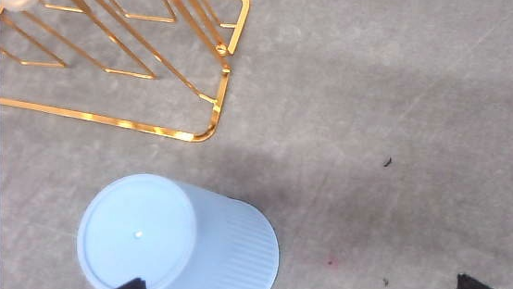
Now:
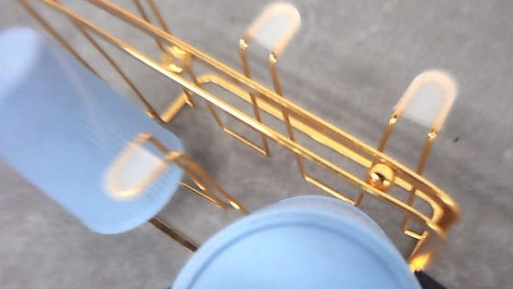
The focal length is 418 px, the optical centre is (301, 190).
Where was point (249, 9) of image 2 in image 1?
out of view
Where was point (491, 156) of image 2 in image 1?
out of view
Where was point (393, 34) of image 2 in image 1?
out of view
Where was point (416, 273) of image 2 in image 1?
on the gripper
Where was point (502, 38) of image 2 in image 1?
out of view
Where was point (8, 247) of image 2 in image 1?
out of view
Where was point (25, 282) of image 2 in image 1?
out of view
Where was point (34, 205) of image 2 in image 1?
out of view
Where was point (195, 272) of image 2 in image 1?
moved
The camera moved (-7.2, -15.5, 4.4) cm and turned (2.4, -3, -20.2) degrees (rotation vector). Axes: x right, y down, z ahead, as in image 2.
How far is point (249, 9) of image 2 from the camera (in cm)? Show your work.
In image 1: out of view, so can't triangulate
Depth by eye ≈ 38.0 cm
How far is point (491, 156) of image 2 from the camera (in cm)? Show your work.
In image 1: out of view, so can't triangulate
Depth by eye ≈ 30.8 cm
